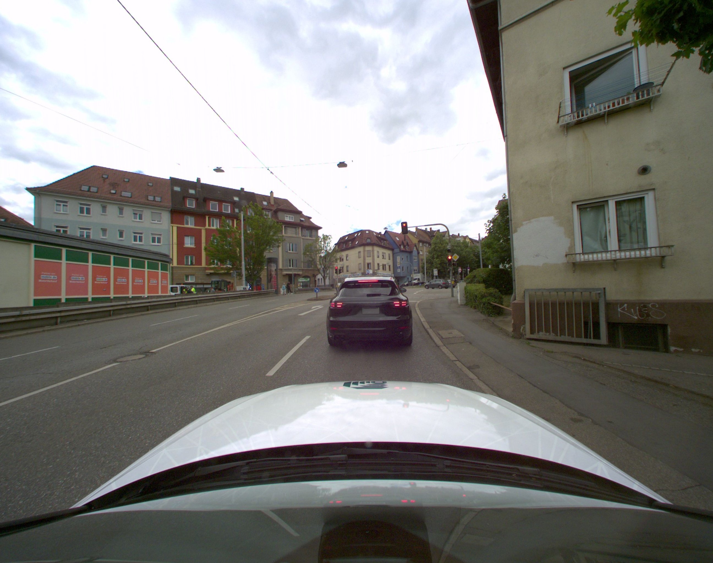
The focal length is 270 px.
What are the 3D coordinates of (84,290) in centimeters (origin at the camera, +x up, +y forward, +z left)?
(-51, 1293, 1342)

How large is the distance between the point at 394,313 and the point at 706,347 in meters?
5.41

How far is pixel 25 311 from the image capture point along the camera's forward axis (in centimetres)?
906

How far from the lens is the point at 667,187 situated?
16.4 ft

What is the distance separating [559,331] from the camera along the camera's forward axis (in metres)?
5.77

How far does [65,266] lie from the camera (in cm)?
1209

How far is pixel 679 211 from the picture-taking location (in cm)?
489

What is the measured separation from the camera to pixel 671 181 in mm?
4953

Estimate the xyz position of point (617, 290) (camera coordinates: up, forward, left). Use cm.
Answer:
(-20, 535, -512)

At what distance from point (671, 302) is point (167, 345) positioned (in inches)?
418

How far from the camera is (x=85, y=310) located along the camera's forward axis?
11125mm

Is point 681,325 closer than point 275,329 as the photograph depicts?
Yes

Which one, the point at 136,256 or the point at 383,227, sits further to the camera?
the point at 383,227

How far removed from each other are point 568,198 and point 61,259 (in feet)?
62.1

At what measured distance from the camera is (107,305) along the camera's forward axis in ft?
39.5

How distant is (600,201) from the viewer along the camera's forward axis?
18.5 ft

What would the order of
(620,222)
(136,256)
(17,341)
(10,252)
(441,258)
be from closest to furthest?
(620,222)
(17,341)
(10,252)
(136,256)
(441,258)

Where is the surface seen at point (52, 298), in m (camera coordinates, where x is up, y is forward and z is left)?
(-0.79, 11.55, 13.36)

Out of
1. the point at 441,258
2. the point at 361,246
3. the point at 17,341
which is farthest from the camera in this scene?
the point at 361,246

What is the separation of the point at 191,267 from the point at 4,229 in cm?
3751

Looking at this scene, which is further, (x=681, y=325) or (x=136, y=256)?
(x=136, y=256)

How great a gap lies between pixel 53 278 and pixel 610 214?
64.2 ft

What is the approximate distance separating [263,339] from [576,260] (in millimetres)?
7563
